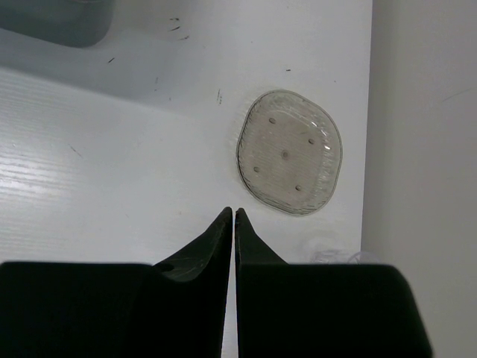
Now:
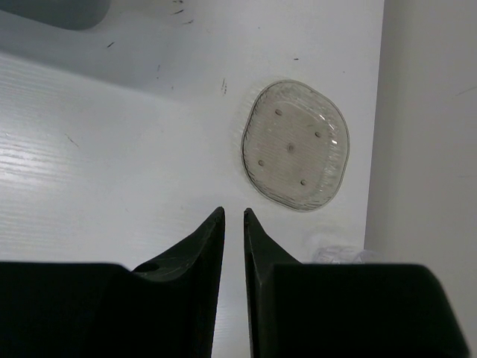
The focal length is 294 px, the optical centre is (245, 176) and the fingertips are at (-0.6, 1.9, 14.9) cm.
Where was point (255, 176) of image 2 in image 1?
[250, 182]
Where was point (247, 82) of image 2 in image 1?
[241, 92]
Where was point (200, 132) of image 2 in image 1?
[197, 140]
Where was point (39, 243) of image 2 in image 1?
[43, 248]
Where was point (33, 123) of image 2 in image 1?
[38, 134]
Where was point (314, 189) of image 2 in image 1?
[309, 194]
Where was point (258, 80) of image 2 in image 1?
[251, 91]
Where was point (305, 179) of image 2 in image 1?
[300, 184]
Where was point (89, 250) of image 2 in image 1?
[91, 255]
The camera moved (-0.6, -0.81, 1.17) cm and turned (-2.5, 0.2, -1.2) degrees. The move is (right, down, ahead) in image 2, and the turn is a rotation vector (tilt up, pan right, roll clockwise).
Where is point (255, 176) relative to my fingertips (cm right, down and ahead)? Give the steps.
Same point in image 1: (250, 182)
Lens distortion: small
Without the rotation = (250, 182) rotated by (2.5, -0.2, 1.2) degrees = (249, 169)
Disparity in y = 169 - 176 = -7 px, too small to triangulate
Depth by eye ≈ 33.2 cm
Right of the camera = (x - centre x) × depth / focal length = (255 - 245) × 33.2 / 294 = 1.1 cm
Down from the camera = (y - centre y) × depth / focal length = (176 - 176) × 33.2 / 294 = 0.0 cm
From the fingertips = (right, down, depth) - fingertips = (1.1, 0.0, 33.2) - (-0.6, 1.9, 14.9) = (1.7, -1.9, 18.3) cm
Between the fingers? no
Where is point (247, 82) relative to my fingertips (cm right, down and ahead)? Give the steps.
Same point in image 1: (241, 92)
Lens distortion: small
Without the rotation = (241, 92) rotated by (2.5, -0.2, 1.2) degrees = (242, 78)
Disparity in x = 242 - 247 = -5 px, too small to triangulate
Depth by eye ≈ 33.2 cm
Right of the camera = (x - centre x) × depth / focal length = (247 - 245) × 33.2 / 294 = 0.2 cm
Down from the camera = (y - centre y) × depth / focal length = (82 - 176) × 33.2 / 294 = -10.6 cm
From the fingertips = (right, down, depth) - fingertips = (0.2, -10.6, 33.2) - (-0.6, 1.9, 14.9) = (0.8, -12.5, 18.3) cm
Between the fingers? no
